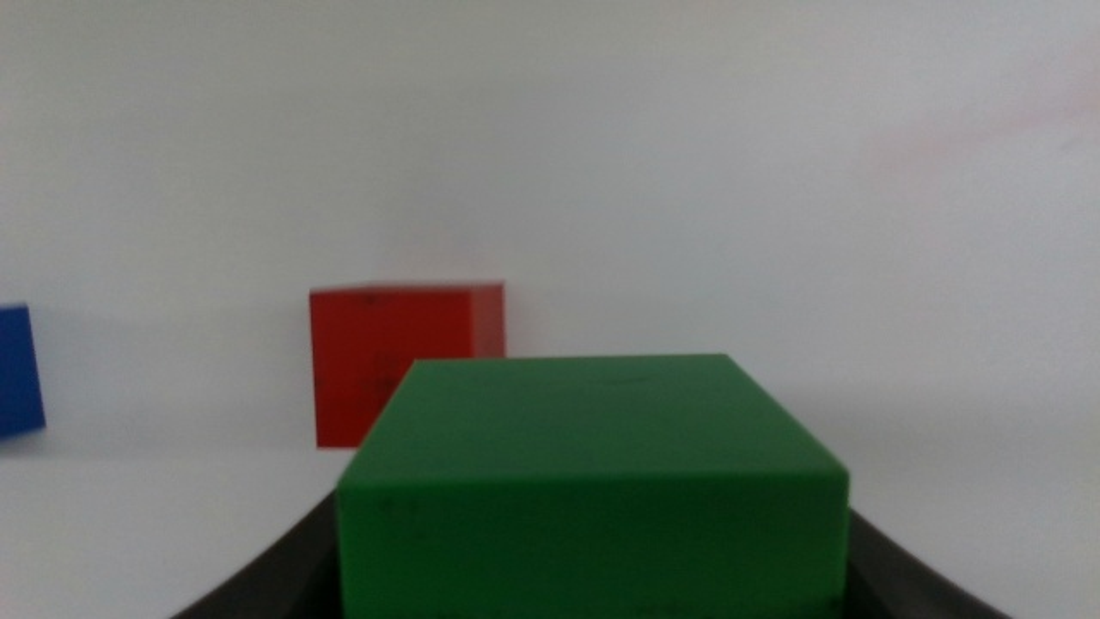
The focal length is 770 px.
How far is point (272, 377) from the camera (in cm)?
29.1
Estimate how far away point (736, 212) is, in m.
0.272
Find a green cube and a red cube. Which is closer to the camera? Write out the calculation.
Green cube: pixel (586, 487), depth ≈ 8.1 cm
Red cube: pixel (387, 325), depth ≈ 22.6 cm
Compare the depths: 8.1 < 22.6
Closer: green cube
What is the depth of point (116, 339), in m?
0.296
